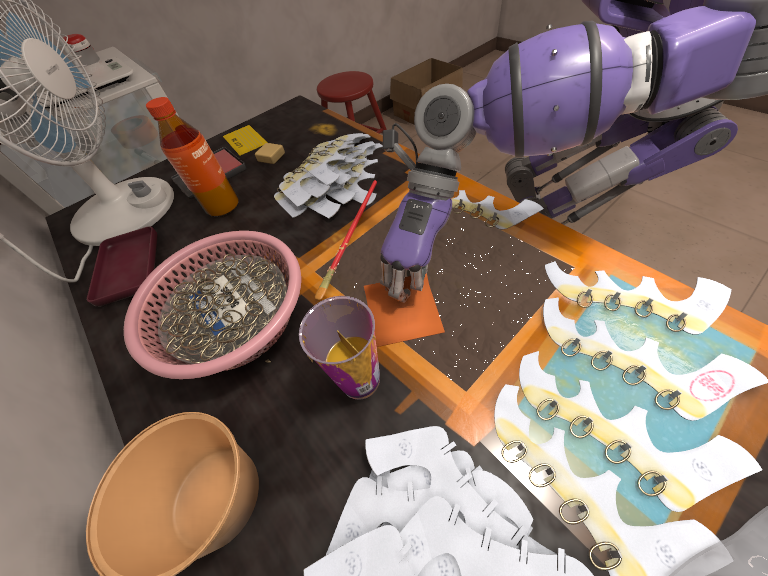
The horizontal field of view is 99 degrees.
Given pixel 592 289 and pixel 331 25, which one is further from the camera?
pixel 331 25

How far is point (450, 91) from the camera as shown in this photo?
14.12 inches

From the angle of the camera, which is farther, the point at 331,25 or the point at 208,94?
the point at 331,25

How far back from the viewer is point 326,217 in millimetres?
640

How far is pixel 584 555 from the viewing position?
1.029ft

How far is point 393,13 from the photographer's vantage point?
2014 mm

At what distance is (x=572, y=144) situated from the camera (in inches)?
13.74

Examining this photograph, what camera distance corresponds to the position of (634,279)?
1.589 ft

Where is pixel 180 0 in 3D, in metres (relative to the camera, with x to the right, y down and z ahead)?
(-0.838, -1.184, 1.361)

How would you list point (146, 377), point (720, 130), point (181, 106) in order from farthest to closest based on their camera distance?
point (181, 106), point (720, 130), point (146, 377)

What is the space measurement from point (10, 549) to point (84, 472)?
0.124m

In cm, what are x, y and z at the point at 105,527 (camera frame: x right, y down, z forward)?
(-25.3, 21.7, 30.0)

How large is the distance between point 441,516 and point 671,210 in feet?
6.049

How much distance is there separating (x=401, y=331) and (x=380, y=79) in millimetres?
2272

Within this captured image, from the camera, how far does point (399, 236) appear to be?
41.9cm

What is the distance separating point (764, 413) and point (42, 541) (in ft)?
2.349

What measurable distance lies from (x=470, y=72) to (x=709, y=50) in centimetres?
277.4

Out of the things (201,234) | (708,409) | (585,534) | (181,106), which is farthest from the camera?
(181,106)

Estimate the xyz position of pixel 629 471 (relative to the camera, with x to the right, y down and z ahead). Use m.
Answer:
(0.259, 0.193, 0.348)

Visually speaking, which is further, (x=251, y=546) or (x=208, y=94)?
(x=208, y=94)

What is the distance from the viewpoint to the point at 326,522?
1.152ft

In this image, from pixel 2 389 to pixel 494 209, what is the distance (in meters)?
0.698

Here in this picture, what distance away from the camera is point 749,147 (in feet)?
5.666
